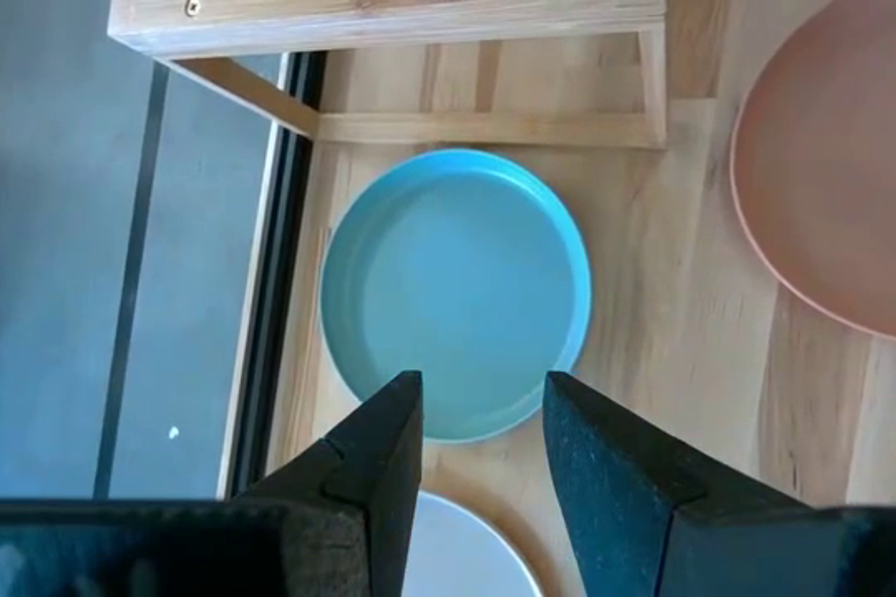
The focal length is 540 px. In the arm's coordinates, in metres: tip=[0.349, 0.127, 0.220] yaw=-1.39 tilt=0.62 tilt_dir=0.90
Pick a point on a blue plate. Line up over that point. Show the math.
Blue plate: pixel (455, 279)
Going straight down, the gripper lands at: (627, 373)
Error right in the image ≈ -0.107 m
Error up in the image ≈ 0.062 m
Image right, in the arm's axes = (cos(yaw), sin(yaw)) = (cos(-1.39), sin(-1.39)) = (0.180, -0.984)
Image up, in the arm's axes = (-sin(yaw), cos(yaw)) = (0.984, 0.180)
Move = error right * image right + error up * image up = -0.107 * (0.180, -0.984) + 0.062 * (0.984, 0.180) = (0.042, 0.116) m
New position = tip + move = (0.349, 0.127) + (0.042, 0.116) = (0.391, 0.243) m
Distance to move = sqrt(0.042^2 + 0.116^2) = 0.123 m
Lined up before moving (within 0.02 m)? 0.123 >= 0.02, so no
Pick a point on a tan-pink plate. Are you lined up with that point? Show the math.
Tan-pink plate: pixel (848, 163)
Going straight down, the gripper lands at: (627, 373)
Error right in the image ≈ 0.115 m
Error up in the image ≈ 0.109 m
Image right, in the arm's axes = (cos(yaw), sin(yaw)) = (cos(-1.39), sin(-1.39)) = (0.180, -0.984)
Image up, in the arm's axes = (-sin(yaw), cos(yaw)) = (0.984, 0.180)
Move = error right * image right + error up * image up = 0.115 * (0.180, -0.984) + 0.109 * (0.984, 0.180) = (0.128, -0.094) m
New position = tip + move = (0.349, 0.127) + (0.128, -0.094) = (0.477, 0.033) m
Distance to move = sqrt(0.128^2 + (-0.094)^2) = 0.159 m
Lined up (within 0.02 m)? 0.159 >= 0.02, so no
